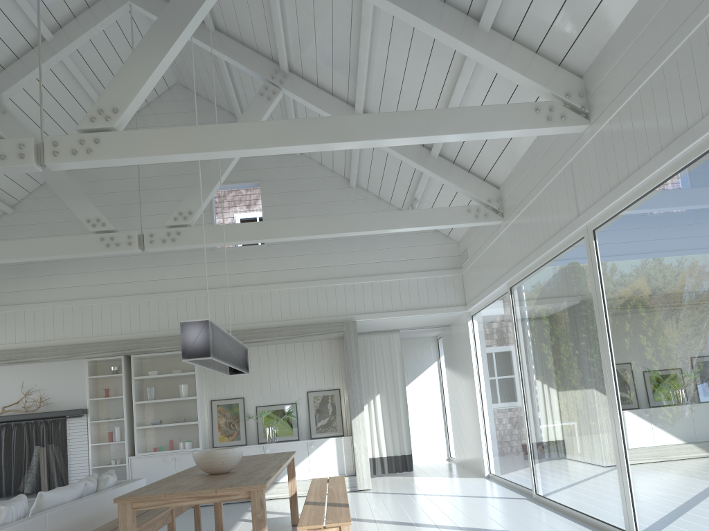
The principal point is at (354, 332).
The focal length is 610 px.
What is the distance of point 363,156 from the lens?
8.13m

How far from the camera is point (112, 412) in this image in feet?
29.7

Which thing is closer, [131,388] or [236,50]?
[236,50]

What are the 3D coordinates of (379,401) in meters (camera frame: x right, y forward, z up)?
(0.41, 10.13, -1.15)

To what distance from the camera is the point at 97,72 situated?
7959 millimetres

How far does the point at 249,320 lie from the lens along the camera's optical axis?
889 cm

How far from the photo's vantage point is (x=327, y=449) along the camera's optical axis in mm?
8755

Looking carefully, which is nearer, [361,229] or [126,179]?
[361,229]

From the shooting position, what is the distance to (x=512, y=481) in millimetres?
7663

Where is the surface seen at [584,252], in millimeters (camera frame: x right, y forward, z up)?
(1841, 4896, 640)

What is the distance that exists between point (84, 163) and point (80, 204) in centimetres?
253

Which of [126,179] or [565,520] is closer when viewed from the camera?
[565,520]

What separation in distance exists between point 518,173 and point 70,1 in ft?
17.3

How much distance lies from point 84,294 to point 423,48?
6.06 m

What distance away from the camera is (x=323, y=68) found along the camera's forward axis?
6557 millimetres

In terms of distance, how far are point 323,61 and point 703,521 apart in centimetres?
542

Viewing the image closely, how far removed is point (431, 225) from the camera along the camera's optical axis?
267 inches

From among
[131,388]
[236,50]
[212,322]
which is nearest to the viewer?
[212,322]

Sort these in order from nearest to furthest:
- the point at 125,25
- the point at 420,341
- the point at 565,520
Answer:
the point at 565,520 → the point at 125,25 → the point at 420,341

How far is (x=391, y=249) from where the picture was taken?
909 cm

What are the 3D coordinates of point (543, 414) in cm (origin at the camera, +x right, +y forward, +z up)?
(191, 618, -83)

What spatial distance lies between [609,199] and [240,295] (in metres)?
5.79

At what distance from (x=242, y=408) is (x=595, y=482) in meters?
5.42
